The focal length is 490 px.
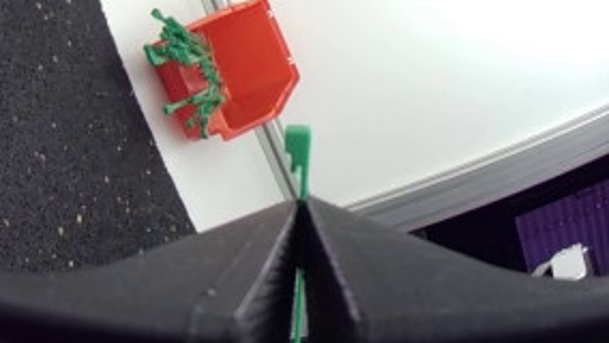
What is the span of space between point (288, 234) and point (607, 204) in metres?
2.979

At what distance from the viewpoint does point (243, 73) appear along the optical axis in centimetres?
73.7

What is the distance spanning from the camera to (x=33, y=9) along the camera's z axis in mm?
361

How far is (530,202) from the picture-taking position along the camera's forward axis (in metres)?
2.549

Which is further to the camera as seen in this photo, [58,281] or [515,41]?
[515,41]

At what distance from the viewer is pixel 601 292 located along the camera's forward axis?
0.143 ft

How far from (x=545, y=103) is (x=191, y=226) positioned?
0.654m

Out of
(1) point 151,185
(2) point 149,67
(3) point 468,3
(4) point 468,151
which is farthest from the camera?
(4) point 468,151

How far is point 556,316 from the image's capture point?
0.140 feet

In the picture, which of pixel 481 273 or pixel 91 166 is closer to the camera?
pixel 481 273

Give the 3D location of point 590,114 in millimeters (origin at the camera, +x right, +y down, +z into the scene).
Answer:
(529, -83, 787)

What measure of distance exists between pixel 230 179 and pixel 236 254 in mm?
642

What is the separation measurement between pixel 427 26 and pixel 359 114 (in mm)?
199

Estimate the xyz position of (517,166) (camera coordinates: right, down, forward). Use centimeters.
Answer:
(38.1, 0.2, 81.5)

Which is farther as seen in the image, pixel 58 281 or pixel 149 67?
pixel 149 67

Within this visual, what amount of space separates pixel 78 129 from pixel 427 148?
63.9cm

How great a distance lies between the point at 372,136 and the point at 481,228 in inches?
65.65

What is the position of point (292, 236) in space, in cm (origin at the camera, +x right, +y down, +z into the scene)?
(-0.2, 1.3, 9.3)

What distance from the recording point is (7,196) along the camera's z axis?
296 millimetres

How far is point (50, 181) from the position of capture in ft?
1.125

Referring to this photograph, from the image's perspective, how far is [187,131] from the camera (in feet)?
1.992

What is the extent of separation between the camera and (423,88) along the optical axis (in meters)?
0.835

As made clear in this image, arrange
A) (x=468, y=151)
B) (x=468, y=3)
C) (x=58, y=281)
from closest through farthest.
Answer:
1. (x=58, y=281)
2. (x=468, y=3)
3. (x=468, y=151)
